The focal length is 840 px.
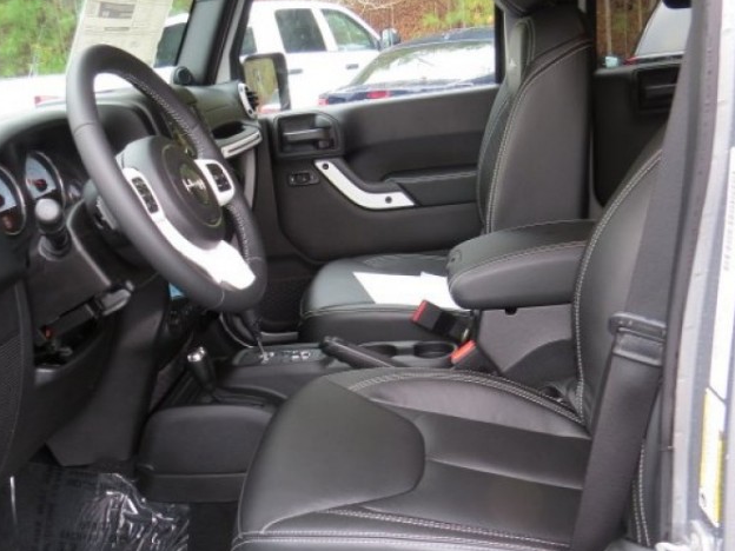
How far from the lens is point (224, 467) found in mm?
1879

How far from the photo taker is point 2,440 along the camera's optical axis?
132cm

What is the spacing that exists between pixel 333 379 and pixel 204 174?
1.32ft

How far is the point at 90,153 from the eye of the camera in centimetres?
109

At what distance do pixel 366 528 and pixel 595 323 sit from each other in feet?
1.59

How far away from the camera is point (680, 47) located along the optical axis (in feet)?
8.46

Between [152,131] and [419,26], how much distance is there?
1351 mm

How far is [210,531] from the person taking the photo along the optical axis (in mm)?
1871

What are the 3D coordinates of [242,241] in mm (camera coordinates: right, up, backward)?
(-207, 55, -1377)

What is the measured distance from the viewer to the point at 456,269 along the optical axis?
1.67 meters

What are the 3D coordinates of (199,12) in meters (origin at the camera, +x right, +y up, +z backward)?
(-0.54, 0.84, -2.70)

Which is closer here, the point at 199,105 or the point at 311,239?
the point at 199,105

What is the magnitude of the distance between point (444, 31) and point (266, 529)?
2.16 meters

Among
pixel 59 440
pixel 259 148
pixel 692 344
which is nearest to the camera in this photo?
pixel 692 344

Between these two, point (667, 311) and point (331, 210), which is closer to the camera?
point (667, 311)

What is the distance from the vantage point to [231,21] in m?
2.72

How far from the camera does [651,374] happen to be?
0.82 metres

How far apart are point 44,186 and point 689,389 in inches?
45.9

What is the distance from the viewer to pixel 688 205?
74 cm

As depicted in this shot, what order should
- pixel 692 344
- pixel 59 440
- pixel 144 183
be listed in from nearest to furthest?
pixel 692 344 < pixel 144 183 < pixel 59 440

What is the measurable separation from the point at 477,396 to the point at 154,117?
93 centimetres

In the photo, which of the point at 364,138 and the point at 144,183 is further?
the point at 364,138

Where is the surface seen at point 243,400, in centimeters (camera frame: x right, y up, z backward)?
(-28, -28, -189)
